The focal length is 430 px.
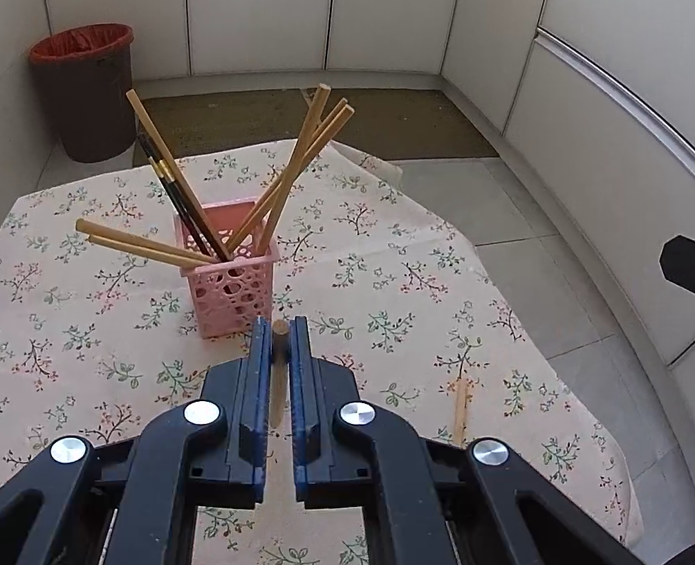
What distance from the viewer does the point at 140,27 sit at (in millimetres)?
885

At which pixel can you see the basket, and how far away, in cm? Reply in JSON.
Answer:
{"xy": [238, 300], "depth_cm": 35.1}

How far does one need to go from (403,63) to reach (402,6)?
0.660 feet

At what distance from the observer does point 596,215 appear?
2.636ft

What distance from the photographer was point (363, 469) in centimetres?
7.3

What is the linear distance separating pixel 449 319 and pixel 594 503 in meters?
0.251

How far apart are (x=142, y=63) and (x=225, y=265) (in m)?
1.009

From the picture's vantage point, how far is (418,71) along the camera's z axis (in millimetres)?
1256

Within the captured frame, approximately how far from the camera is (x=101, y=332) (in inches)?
14.00

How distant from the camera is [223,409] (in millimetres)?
80

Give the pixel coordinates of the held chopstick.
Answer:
[280,362]

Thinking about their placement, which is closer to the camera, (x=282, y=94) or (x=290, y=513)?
(x=290, y=513)

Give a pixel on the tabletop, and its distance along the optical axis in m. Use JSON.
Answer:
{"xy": [41, 328], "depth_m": 0.343}

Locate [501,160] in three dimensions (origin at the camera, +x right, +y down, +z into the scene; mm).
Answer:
(455, -336, 1142)

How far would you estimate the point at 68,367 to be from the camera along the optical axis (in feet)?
1.067

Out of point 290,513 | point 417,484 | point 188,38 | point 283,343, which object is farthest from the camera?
point 188,38

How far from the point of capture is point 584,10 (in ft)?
2.173

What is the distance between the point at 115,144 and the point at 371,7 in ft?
2.634

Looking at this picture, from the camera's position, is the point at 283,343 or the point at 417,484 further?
the point at 283,343

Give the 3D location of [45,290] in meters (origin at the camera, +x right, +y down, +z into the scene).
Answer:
(-0.315, 0.019, 0.369)
